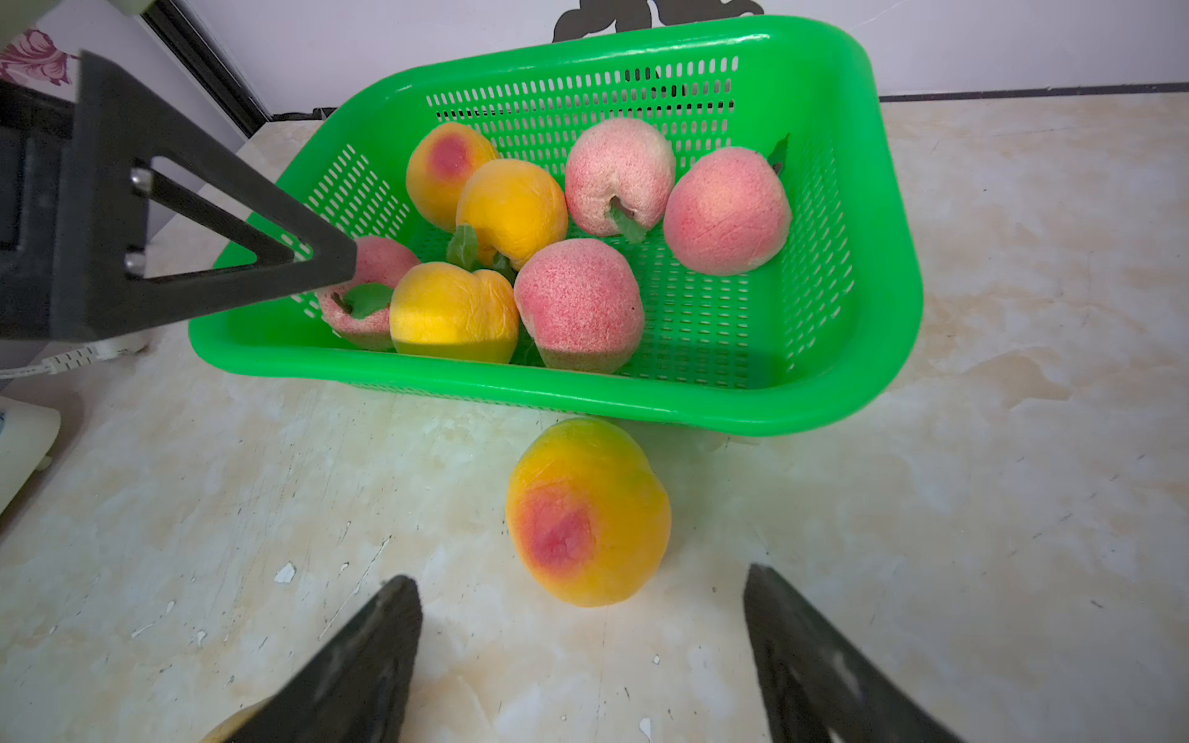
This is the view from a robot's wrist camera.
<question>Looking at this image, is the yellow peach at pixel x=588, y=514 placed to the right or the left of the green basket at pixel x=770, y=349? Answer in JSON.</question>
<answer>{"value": "left"}</answer>
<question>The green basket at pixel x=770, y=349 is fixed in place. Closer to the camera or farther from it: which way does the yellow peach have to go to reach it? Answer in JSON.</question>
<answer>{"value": "farther"}</answer>
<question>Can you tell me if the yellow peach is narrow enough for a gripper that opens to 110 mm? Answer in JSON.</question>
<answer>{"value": true}</answer>
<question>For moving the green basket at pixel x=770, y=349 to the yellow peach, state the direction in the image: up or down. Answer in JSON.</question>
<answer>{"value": "down"}</answer>
